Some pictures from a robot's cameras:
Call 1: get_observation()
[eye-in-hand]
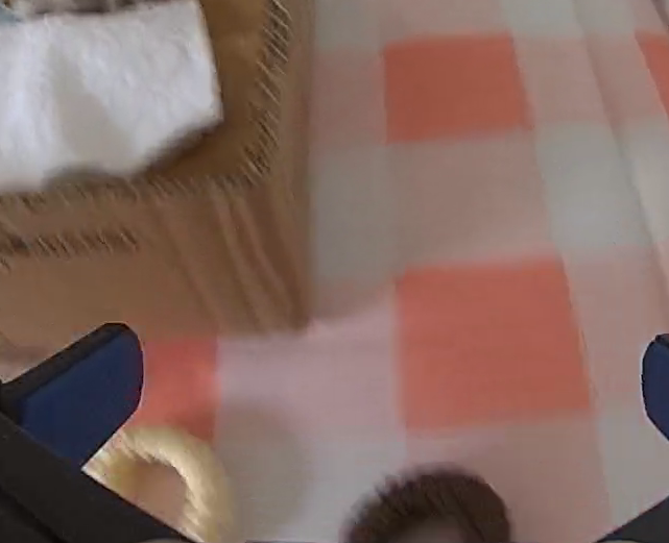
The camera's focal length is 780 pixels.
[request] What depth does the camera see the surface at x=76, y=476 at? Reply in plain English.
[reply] The estimated depth of the surface at x=76, y=476 from the camera is 76 millimetres.
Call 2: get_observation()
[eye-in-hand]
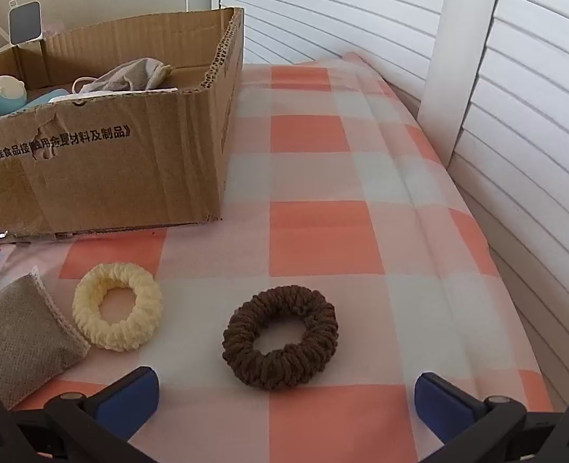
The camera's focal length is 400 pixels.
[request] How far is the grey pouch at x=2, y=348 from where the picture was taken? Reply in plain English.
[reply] From the viewpoint of this photo, the grey pouch at x=2, y=348 is 136 millimetres away.
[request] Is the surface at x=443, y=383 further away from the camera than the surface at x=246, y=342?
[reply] no
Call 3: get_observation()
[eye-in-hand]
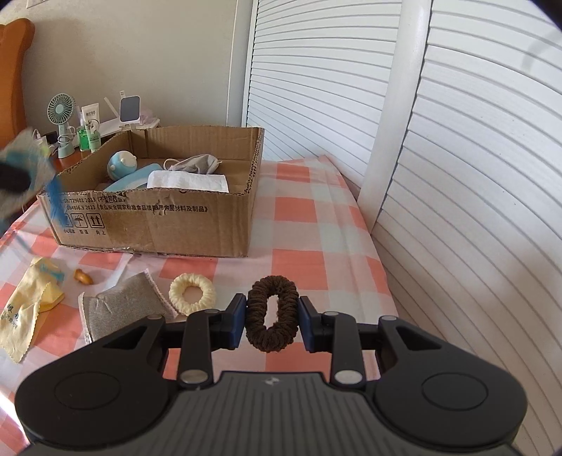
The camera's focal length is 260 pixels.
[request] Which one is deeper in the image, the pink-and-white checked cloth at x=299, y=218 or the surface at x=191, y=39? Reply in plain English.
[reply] Out of the surface at x=191, y=39 and the pink-and-white checked cloth at x=299, y=218, the one further from the camera is the surface at x=191, y=39.
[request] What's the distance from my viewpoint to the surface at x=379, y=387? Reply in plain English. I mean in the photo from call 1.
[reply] Looking through the camera, the surface at x=379, y=387 is about 232 millimetres away.
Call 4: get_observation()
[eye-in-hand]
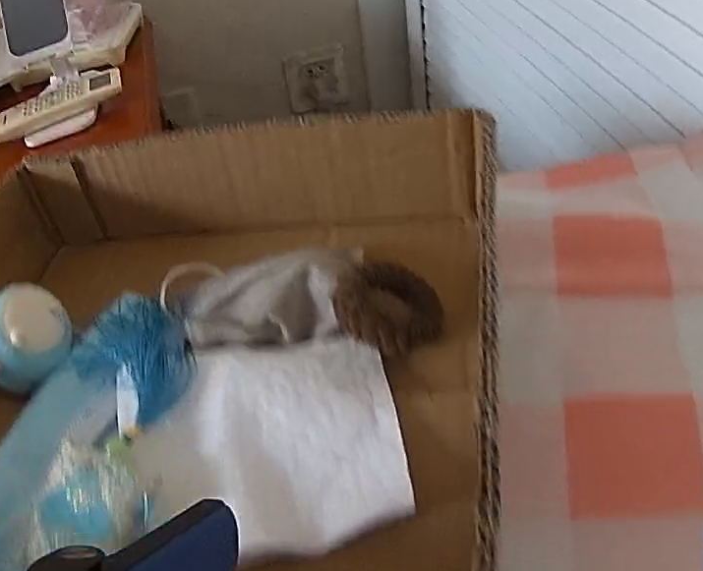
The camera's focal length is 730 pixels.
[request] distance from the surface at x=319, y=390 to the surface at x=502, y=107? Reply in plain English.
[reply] The vector from the surface at x=319, y=390 to the surface at x=502, y=107 has a length of 538 millimetres.
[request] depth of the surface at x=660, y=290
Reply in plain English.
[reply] The surface at x=660, y=290 sits 322 millimetres from the camera.
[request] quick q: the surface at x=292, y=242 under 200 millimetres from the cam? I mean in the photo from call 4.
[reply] no
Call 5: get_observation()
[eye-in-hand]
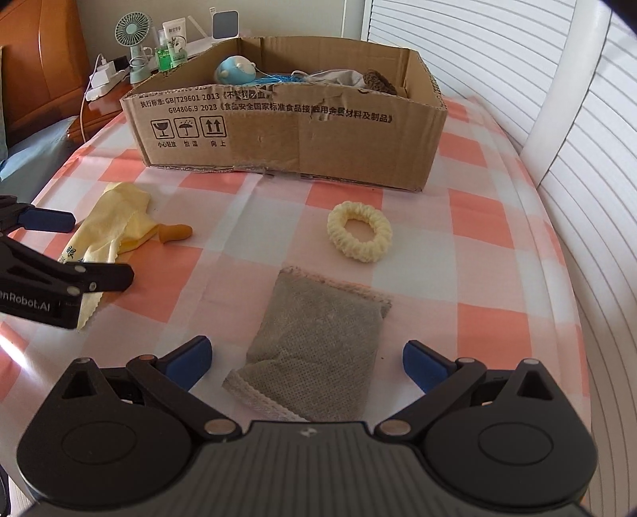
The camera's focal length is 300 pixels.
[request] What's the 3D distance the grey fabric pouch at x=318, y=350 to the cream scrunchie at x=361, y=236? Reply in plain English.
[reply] The segment joining the grey fabric pouch at x=318, y=350 and the cream scrunchie at x=361, y=236 has a length of 88 millimetres.
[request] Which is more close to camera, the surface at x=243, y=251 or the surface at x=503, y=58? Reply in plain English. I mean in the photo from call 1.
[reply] Of the surface at x=503, y=58 and the surface at x=243, y=251, the one nearer the lens is the surface at x=243, y=251.
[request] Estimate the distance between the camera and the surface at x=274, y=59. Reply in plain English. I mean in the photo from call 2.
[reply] As far as I can tell, the surface at x=274, y=59 is 675 millimetres from the camera.
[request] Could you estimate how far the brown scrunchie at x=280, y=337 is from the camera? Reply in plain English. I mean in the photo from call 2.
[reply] The camera is separated from the brown scrunchie at x=280, y=337 by 160 millimetres.
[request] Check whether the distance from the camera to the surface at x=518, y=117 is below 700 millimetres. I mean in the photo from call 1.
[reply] yes
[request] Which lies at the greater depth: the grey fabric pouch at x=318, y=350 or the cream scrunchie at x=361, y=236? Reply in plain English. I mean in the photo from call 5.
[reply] As for the grey fabric pouch at x=318, y=350 and the cream scrunchie at x=361, y=236, the farther away is the cream scrunchie.
